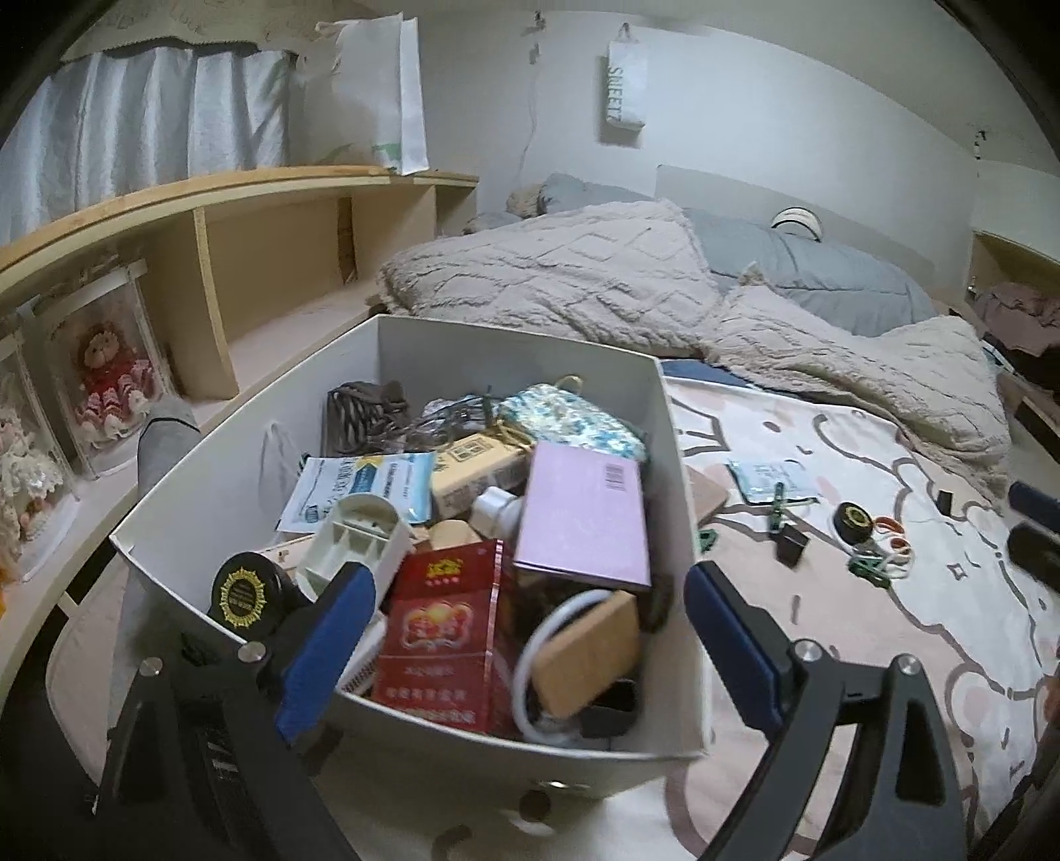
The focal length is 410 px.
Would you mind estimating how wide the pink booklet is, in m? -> 0.064
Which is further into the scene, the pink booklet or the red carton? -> pink booklet
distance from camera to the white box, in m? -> 0.190
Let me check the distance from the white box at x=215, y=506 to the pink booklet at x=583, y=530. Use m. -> 0.213
